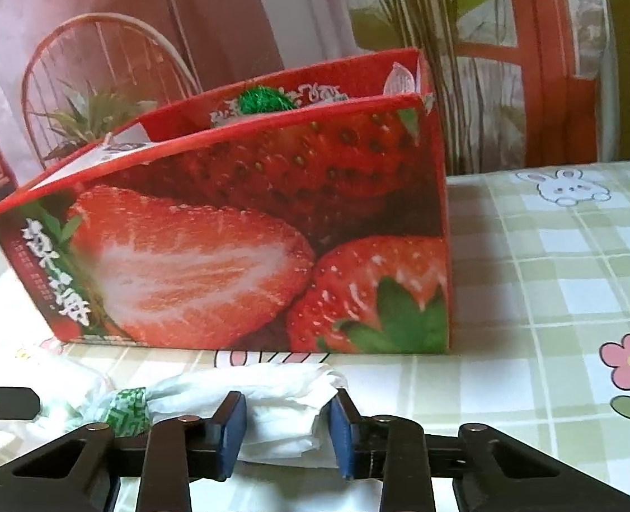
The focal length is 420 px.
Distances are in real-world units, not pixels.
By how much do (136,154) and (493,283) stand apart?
22.0 centimetres

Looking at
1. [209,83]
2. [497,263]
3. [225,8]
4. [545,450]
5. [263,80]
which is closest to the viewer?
[545,450]

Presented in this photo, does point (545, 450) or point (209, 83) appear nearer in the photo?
point (545, 450)

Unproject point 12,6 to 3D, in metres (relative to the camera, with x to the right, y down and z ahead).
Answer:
(-0.519, -0.467, 0.496)

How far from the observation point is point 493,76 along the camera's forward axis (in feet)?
1.422

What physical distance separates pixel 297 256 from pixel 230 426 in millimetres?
108

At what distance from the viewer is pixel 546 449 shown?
146 millimetres

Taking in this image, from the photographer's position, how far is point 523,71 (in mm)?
410

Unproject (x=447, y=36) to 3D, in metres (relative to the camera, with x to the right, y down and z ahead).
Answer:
(0.157, -0.261, 0.427)

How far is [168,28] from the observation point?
0.471m

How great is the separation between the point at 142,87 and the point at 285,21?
226 millimetres

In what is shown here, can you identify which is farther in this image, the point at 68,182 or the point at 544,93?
the point at 544,93

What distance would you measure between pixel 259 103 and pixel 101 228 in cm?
22.4

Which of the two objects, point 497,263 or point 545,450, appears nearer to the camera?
point 545,450

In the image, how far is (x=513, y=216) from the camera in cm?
31.2

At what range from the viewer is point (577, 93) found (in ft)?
1.288

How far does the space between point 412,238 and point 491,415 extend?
0.089m

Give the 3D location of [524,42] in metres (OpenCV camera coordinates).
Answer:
(0.239, -0.248, 0.390)

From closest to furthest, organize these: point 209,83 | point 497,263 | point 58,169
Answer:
1. point 497,263
2. point 58,169
3. point 209,83

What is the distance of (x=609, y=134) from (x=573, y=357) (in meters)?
0.377

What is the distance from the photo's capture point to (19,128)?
65.3 cm

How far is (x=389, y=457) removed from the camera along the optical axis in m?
0.075

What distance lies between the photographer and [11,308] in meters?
0.413
